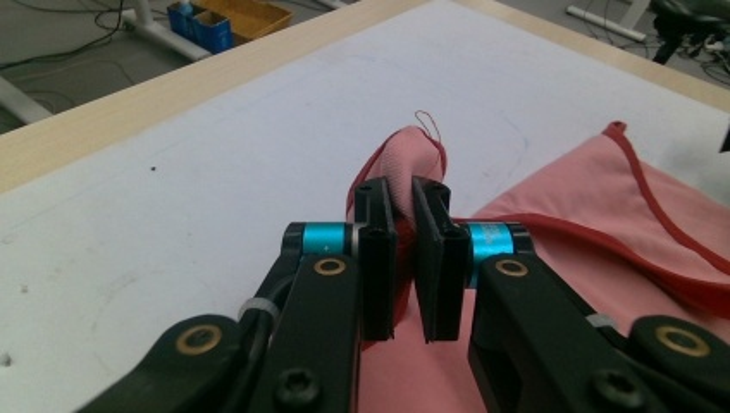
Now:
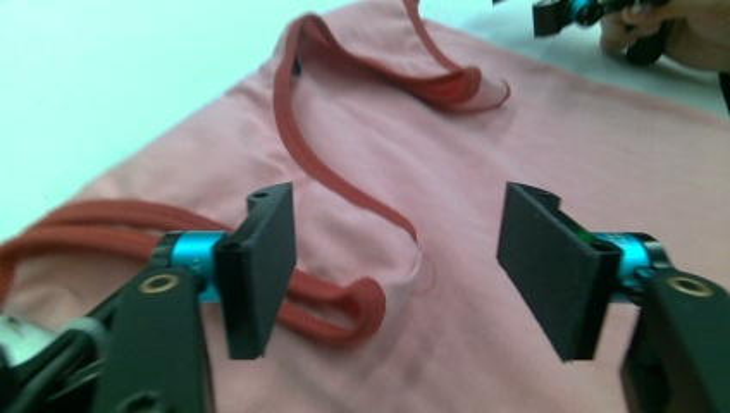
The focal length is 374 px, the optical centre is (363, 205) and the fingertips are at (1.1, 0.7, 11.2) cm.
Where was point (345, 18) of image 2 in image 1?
[569, 178]
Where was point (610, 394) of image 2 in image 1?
out of view
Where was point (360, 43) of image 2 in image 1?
[587, 209]
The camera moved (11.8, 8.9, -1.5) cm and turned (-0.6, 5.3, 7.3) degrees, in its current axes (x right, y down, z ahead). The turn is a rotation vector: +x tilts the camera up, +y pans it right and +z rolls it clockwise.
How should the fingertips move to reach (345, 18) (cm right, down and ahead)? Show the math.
In image 1: (569, 178)
Lens distortion: small
Corrected for the turn = (569, 178) rotated by (0.6, -5.3, -7.3) degrees = (521, 153)
Shift in x = 521 − 345 = 176 px
Pixels from centre = 521 − 363 = 158 px
Depth = (focal length × move right − pixels from centre × move ahead) ÷ shift = (374 × 11.8 − 158 × (-1.5)) ÷ 176 = (4413.2 − (-237)) ÷ 176 = 4650.2 ÷ 176 = 26.4 cm
Right of the camera ≈ -1.3 cm
Down from the camera ≈ -13.4 cm
From the fingertips = (right, down, depth) − fingertips = (-1.3, -13.4, 26.4) − (1.1, 0.7, 11.2) = (-2.4, -14.1, 15.2) cm
Would closing now pinch that exact spot? no
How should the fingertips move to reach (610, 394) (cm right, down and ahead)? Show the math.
In image 1: out of view, so can't triangulate
Depth ≈ 13.0 cm
Right of the camera ≈ 8.7 cm
Down from the camera ≈ 6.7 cm
From the fingertips = (right, down, depth) − fingertips = (8.7, 6.7, 13.0) − (1.1, 0.7, 11.2) = (7.6, 6.0, 1.8) cm
Would closing now pinch that exact spot? no
